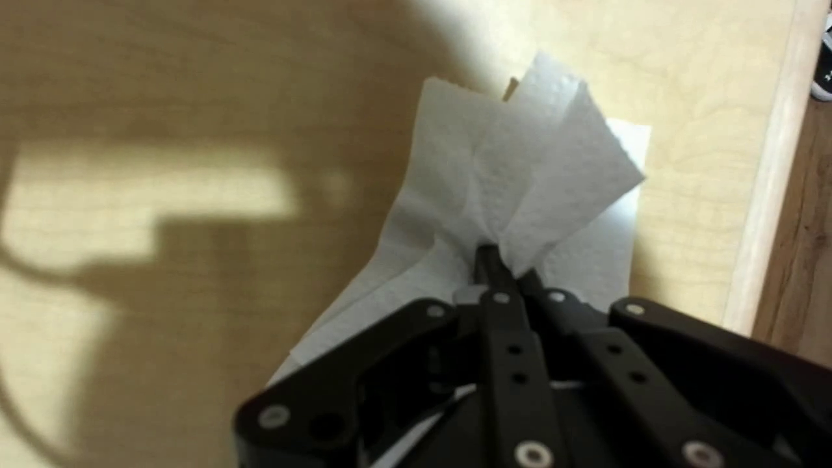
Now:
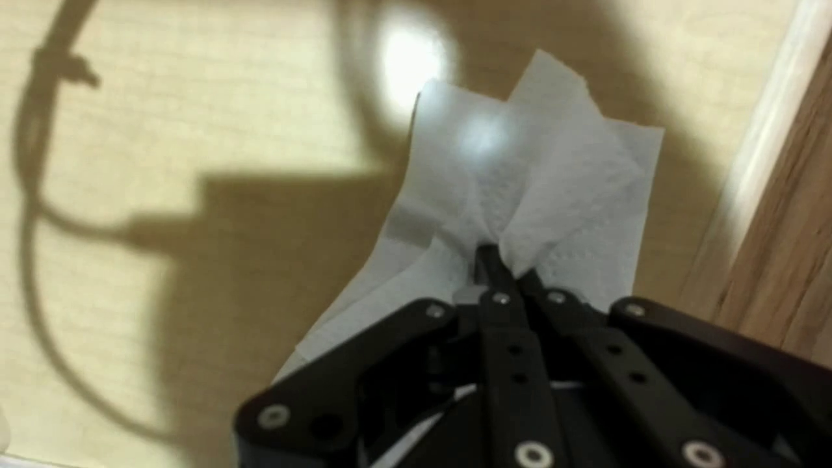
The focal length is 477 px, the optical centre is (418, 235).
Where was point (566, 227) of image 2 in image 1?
moved
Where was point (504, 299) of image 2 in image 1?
on the gripper
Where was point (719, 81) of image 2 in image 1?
[709, 210]
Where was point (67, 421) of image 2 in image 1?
out of view
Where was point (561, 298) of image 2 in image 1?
on the gripper
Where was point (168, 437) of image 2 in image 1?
out of view
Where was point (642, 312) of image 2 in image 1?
on the gripper
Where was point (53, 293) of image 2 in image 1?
out of view
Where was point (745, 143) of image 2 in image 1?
[739, 259]
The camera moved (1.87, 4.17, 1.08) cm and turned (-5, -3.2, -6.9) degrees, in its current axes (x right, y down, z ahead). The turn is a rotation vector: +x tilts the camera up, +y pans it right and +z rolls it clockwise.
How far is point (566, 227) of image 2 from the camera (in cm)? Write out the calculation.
Same point in image 1: it moved, so can't triangulate
Estimated depth: about 16.2 cm
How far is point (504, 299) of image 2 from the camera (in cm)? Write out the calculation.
Same point in image 1: it moves with the camera, so can't triangulate
Estimated depth: about 12.9 cm
